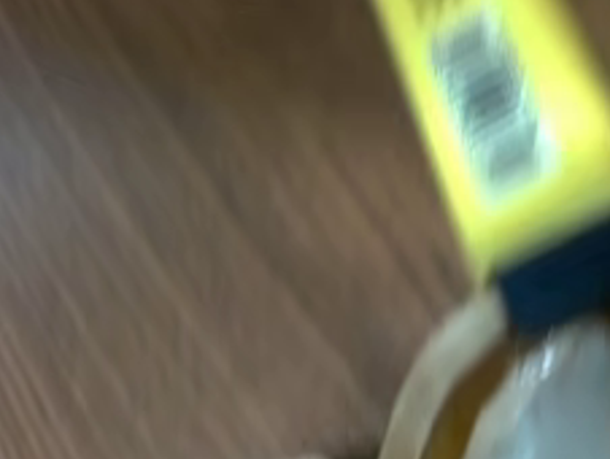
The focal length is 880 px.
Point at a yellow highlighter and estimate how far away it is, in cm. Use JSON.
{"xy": [549, 187], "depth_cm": 11.3}
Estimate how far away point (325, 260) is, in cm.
15.9
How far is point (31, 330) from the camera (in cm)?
18.7
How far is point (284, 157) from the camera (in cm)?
16.6
